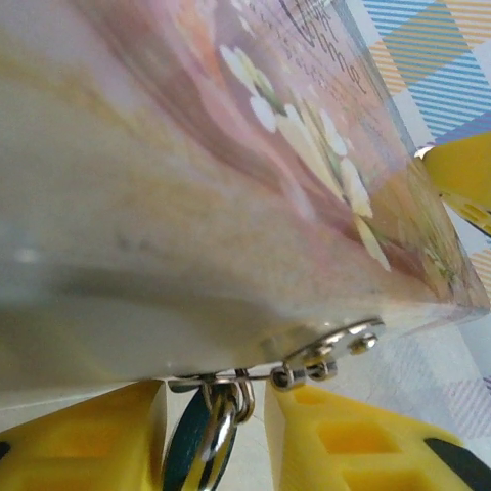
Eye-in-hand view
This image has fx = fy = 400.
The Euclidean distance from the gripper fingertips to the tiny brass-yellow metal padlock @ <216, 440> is twelve millimetres.
